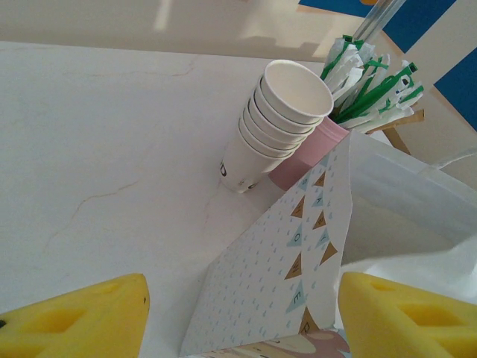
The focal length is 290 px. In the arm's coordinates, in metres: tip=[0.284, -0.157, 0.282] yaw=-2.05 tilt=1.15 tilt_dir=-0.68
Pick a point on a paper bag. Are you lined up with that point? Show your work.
Paper bag: pixel (276, 283)
Going straight down, the gripper lands: below the picture
Offset right in the picture ~ 0.044 m
Offset up in the picture ~ 0.024 m
Picture right, in the arm's axes = (cos(yaw), sin(yaw)) = (cos(-2.05), sin(-2.05)) = (-0.461, -0.887)
Picture up, in the arm's axes = (-sin(yaw), cos(yaw)) = (0.887, -0.461)
Move = offset right * picture right + offset up * picture up = 0.044 * (-0.461, -0.887) + 0.024 * (0.887, -0.461) = (0.001, -0.050) m
Target = tip + move = (0.284, -0.157) + (0.001, -0.050) = (0.285, -0.207) m
Length of the move = sqrt(0.001**2 + (-0.050)**2) = 0.050 m
Lined up (within 0.02 m)? 0.050 >= 0.02, so no
